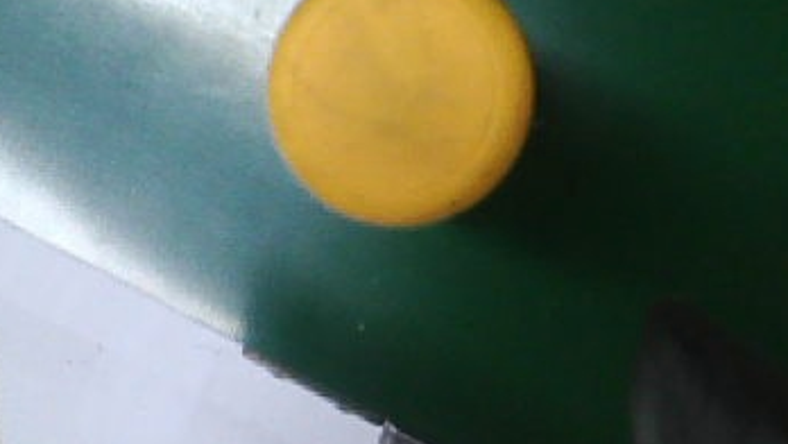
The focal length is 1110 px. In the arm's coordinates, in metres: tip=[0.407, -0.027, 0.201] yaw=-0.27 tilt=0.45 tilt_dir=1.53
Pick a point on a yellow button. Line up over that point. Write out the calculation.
Yellow button: pixel (404, 84)
Going straight down, the gripper lands at: (390, 296)
Error right in the picture ~ 0.008 m
Error up in the picture ~ 0.036 m
Picture right, in the arm's axes = (cos(yaw), sin(yaw)) = (cos(-0.27), sin(-0.27)) = (0.964, -0.267)
Picture up, in the arm's axes = (-sin(yaw), cos(yaw)) = (0.267, 0.964)
Move = error right * picture right + error up * picture up = 0.008 * (0.964, -0.267) + 0.036 * (0.267, 0.964) = (0.017, 0.033) m
New position = tip + move = (0.407, -0.027) + (0.017, 0.033) = (0.424, 0.006) m
Length of the move = sqrt(0.017**2 + 0.033**2) = 0.037 m
Lined up before the move (within 0.02 m)? 0.037 >= 0.02, so no
